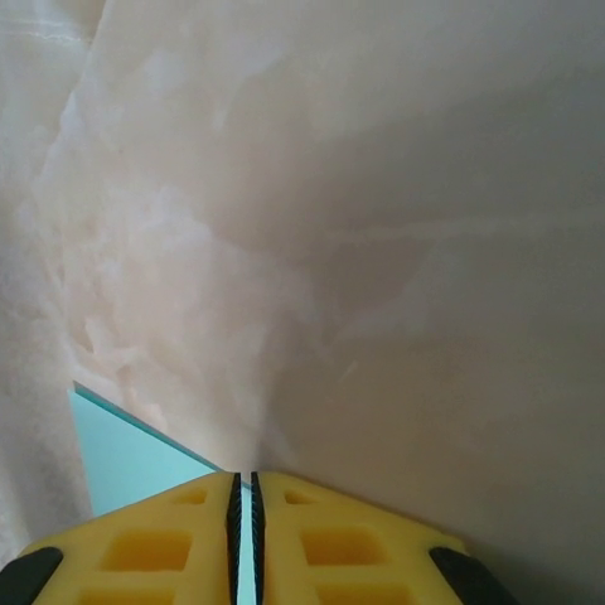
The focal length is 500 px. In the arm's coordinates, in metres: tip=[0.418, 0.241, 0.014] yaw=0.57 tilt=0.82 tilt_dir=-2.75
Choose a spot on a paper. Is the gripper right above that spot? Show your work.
Paper: pixel (125, 460)
Spot straight below the gripper: (261, 486)
Offset right in the image ≈ -0.051 m
Offset up in the image ≈ -0.020 m (measured in the arm's xy plane; from this camera angle, the point appears above the landing spot)
Image right, in the arm's axes = (cos(yaw), sin(yaw)) = (cos(0.57), sin(0.57)) = (0.842, 0.540)
Image up, in the arm's axes = (-sin(yaw), cos(yaw)) = (-0.540, 0.842)
Move = offset right × image right + offset up × image up = -0.051 × (0.842, 0.540) + (-0.020) × (-0.540, 0.842) = (-0.032, -0.044) m
Target = tip + move = (0.418, 0.241) + (-0.032, -0.044) = (0.386, 0.197) m
Length of the move = √((-0.032)² + (-0.044)²) = 0.054 m
Lined up (within 0.02 m)? 0.054 ≥ 0.02, so no
